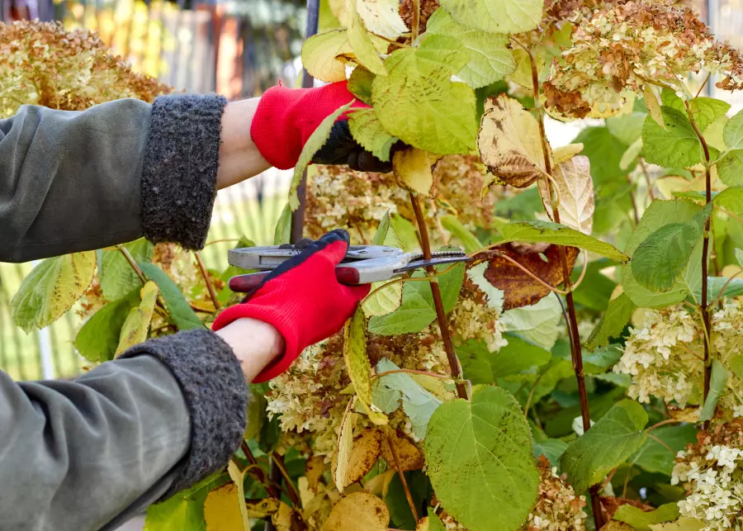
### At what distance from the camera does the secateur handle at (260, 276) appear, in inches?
38 inches

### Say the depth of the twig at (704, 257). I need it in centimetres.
99 centimetres

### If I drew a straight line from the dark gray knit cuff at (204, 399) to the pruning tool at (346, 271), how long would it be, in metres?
0.17 metres

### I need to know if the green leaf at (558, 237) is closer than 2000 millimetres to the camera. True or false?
true

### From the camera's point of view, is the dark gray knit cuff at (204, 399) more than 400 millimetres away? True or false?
true

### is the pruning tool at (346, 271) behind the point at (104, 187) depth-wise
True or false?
false

